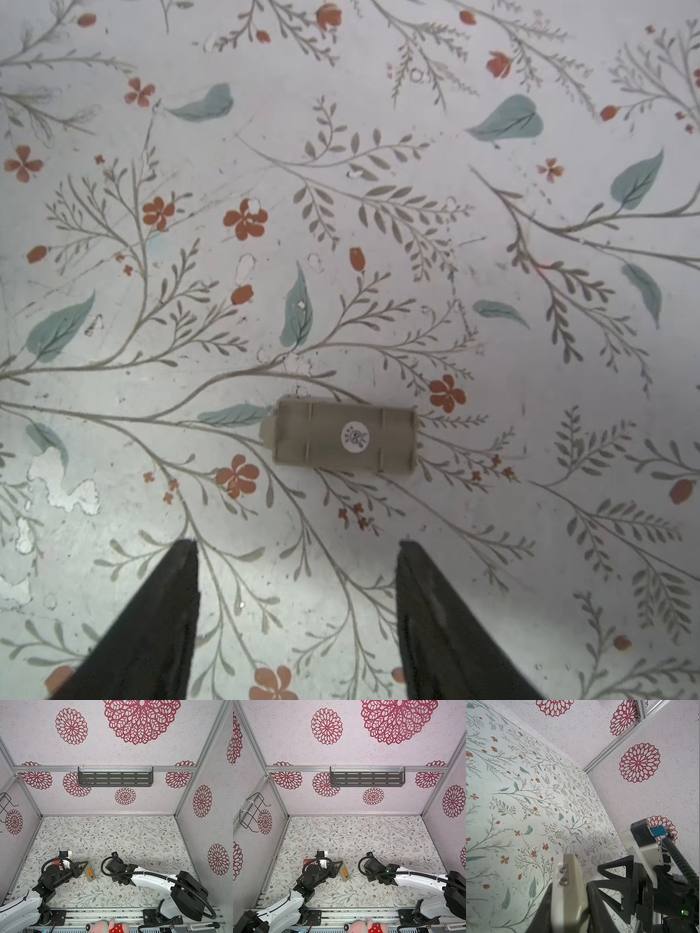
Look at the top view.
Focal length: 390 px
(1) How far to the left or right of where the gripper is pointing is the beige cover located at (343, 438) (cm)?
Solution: 2.0 cm right.
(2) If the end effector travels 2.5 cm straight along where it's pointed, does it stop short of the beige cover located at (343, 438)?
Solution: yes
